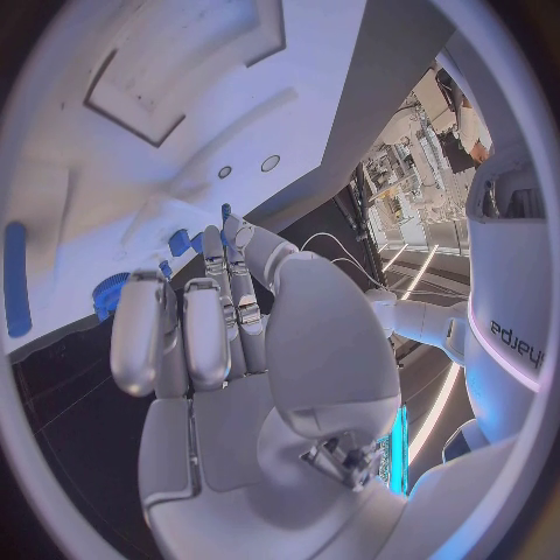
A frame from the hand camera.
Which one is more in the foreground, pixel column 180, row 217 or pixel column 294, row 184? Pixel column 180, row 217
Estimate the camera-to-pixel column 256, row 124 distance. Roughly 9.3 centimetres
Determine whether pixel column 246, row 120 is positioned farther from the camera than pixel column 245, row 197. No
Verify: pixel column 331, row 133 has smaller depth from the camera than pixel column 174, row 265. Yes
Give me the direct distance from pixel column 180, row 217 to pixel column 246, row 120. Roughly 10.0 centimetres
